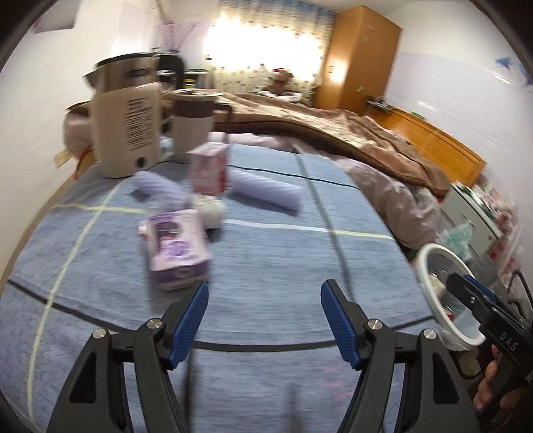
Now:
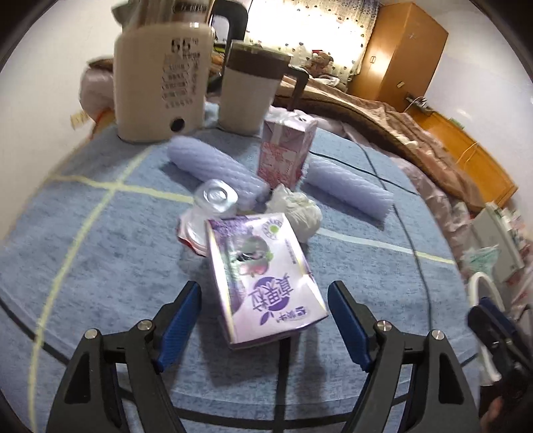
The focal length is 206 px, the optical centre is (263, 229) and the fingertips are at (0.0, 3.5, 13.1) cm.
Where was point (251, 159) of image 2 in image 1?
[188, 180]
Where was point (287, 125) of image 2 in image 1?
[198, 153]
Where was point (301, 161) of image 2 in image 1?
[222, 175]
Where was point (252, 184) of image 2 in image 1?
[181, 196]
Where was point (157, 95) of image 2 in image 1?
[124, 142]
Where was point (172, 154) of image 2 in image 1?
[136, 184]
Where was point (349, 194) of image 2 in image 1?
[264, 194]
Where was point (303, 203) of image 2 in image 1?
[208, 201]
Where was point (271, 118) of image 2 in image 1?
[192, 151]
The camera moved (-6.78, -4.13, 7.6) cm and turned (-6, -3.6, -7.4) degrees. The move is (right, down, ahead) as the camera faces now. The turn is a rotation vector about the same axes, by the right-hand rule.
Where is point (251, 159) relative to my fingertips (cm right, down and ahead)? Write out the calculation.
In image 1: (188, 180)
Lens distortion: too large to triangulate
Depth by eye ≈ 22.9 cm
Right of the camera ≈ -1.4 cm
Down from the camera ≈ -8.2 cm
Offset = (right, down, depth) - fingertips = (-1.4, -8.2, 22.9) - (0.0, 3.5, 13.1) = (-1.4, -11.7, 9.8) cm
Between the fingers? no
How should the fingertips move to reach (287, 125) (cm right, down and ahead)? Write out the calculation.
In image 1: (198, 153)
Lens distortion: too large to triangulate
Depth by eye ≈ 14.9 cm
Right of the camera ≈ 1.9 cm
Down from the camera ≈ -8.4 cm
Offset = (right, down, depth) - fingertips = (1.9, -8.4, 14.9) - (0.0, 3.5, 13.1) = (1.9, -11.9, 1.8) cm
Between the fingers? no
